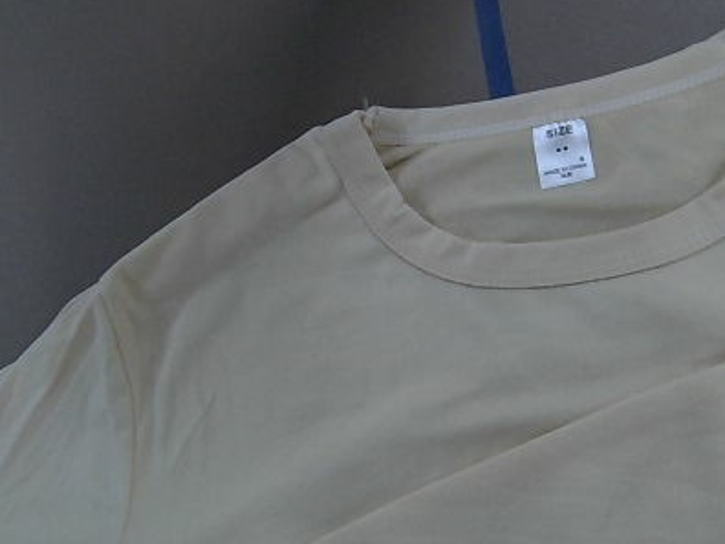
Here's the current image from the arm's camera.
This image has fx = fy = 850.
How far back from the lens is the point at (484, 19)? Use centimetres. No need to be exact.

36

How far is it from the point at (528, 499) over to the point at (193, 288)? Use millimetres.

166

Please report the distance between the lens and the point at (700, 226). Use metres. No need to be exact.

0.31

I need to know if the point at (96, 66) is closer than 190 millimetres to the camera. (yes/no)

no

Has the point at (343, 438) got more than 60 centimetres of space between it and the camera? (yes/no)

no

